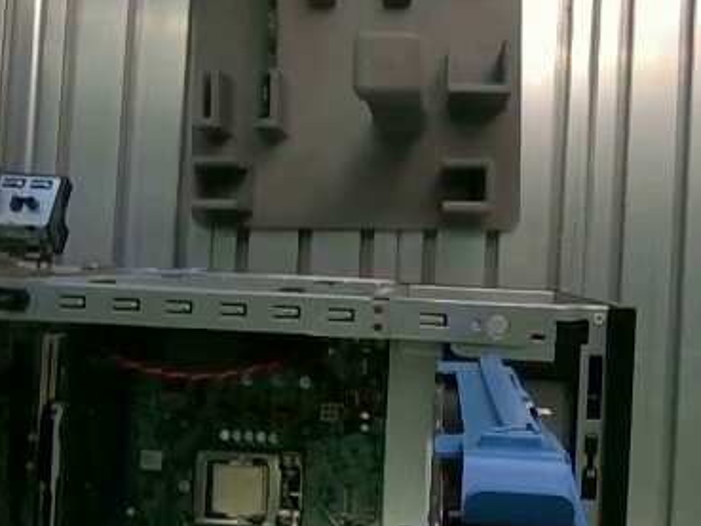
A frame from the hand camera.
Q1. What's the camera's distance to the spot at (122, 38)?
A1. The estimated depth of the spot at (122, 38) from the camera is 49.9cm.

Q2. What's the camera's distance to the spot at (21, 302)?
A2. The estimated depth of the spot at (21, 302) from the camera is 32.3cm.

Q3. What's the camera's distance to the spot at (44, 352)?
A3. The estimated depth of the spot at (44, 352) from the camera is 47.9cm.

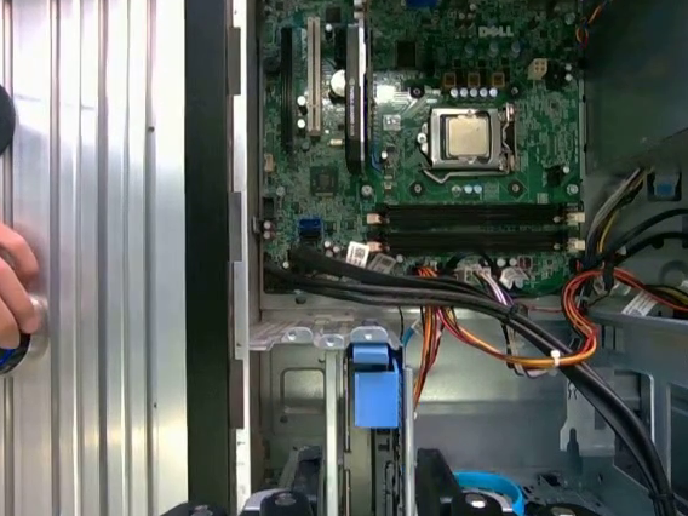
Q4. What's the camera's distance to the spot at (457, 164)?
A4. The estimated depth of the spot at (457, 164) from the camera is 36.4cm.

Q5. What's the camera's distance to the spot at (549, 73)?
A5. The estimated depth of the spot at (549, 73) from the camera is 36.9cm.

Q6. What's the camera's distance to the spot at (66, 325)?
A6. The estimated depth of the spot at (66, 325) from the camera is 38.6cm.

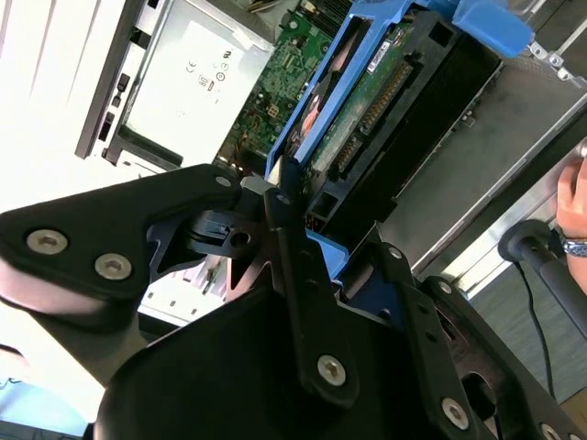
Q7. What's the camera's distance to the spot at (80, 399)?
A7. The estimated depth of the spot at (80, 399) from the camera is 6.3cm.

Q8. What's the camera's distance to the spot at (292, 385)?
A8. The estimated depth of the spot at (292, 385) from the camera is 6.3cm.

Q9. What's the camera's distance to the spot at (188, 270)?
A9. The estimated depth of the spot at (188, 270) from the camera is 57.0cm.

